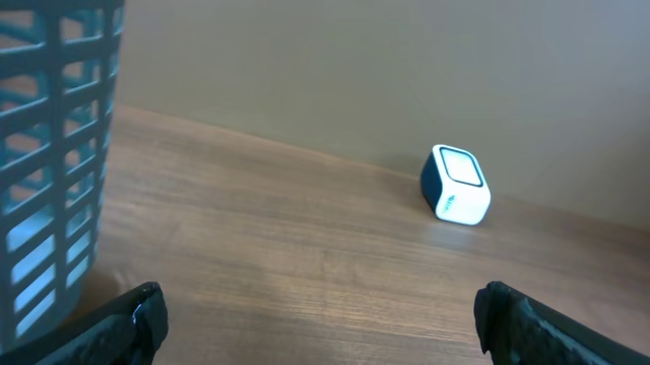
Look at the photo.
Q: Depth ordering question: pixel (135, 294) in front of pixel (203, 323) relative to the camera? (yes/no)
A: Yes.
Q: So how far away from us is pixel (378, 190) in this picture (centimetres)?
A: 56.9 centimetres.
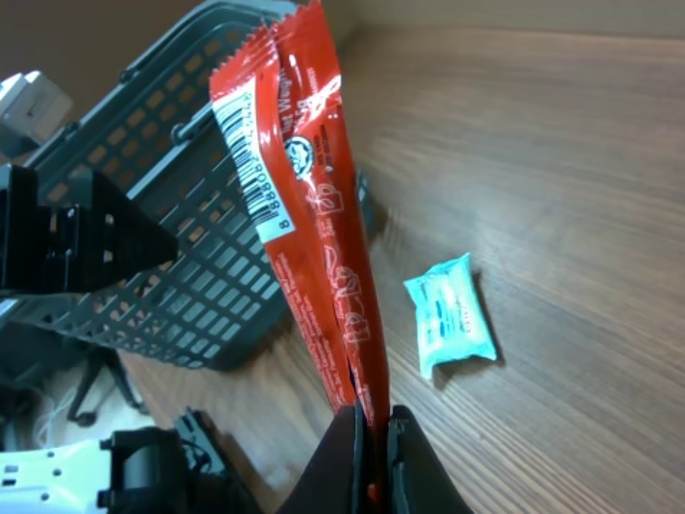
Q: Depth ordering question: pixel (307, 366) in front of pixel (379, 157) relative to the camera? (yes/no)
A: Yes.
Q: So how far away from us is pixel (567, 38) in this picture (centimetres)?
A: 65.1 centimetres.
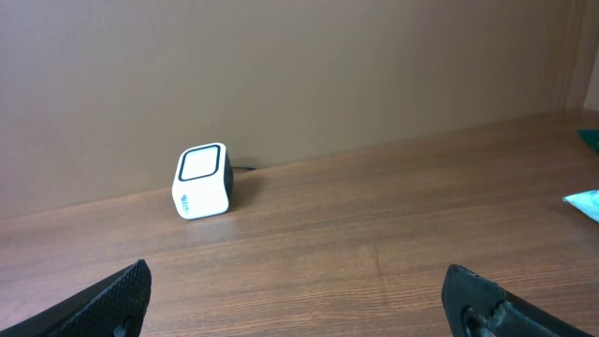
Q: Depth ordering question: pixel (284, 206) in front of pixel (343, 256) relative to the camera? (yes/no)
A: No.
Q: So how far away from us is pixel (263, 109) in this picture (centimetres)?
A: 59.1 centimetres.
